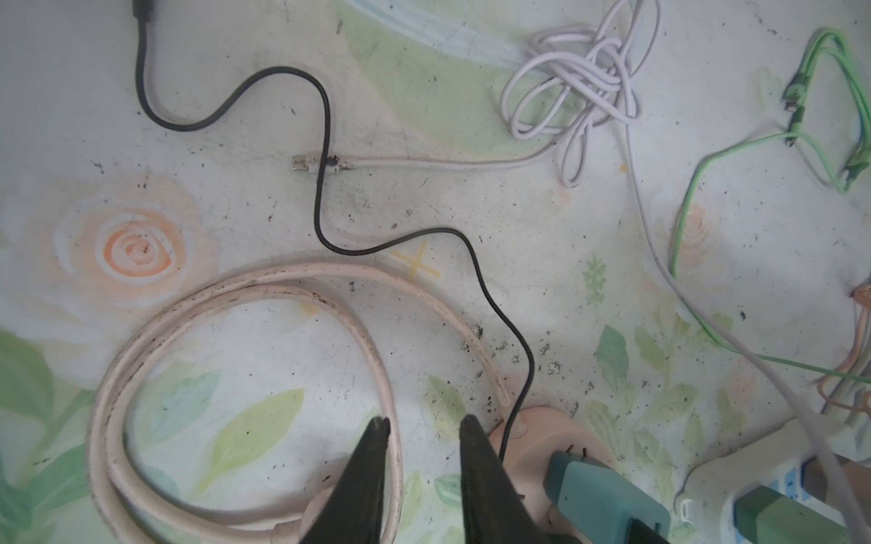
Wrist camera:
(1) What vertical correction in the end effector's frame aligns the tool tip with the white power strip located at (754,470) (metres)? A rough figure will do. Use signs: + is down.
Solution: 0.18
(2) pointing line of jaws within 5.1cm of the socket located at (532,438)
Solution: No
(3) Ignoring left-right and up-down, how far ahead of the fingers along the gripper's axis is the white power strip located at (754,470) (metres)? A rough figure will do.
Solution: 0.09
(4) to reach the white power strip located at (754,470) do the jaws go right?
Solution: Yes
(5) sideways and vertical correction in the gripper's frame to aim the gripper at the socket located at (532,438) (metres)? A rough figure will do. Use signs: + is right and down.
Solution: 0.07, 0.09
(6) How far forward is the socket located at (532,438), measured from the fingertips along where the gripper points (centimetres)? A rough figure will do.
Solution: 6
